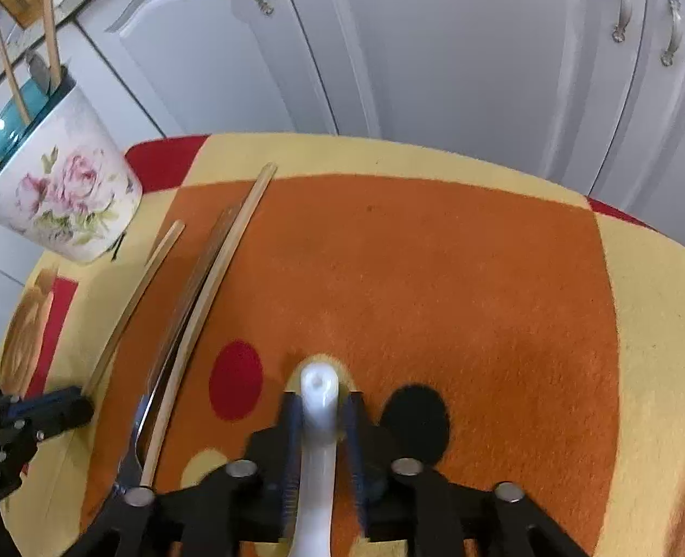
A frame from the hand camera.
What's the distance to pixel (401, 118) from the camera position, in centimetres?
Roughly 48.4 centimetres.
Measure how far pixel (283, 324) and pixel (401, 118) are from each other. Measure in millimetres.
Around 453 millimetres, point to point.
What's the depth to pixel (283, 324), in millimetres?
The camera is 146 millimetres from pixel (283, 324).
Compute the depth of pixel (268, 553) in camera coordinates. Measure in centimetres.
The camera is 9.7 centimetres from pixel (268, 553).
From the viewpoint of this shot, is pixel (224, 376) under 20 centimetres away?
Yes.
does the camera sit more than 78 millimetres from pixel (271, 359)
Yes.
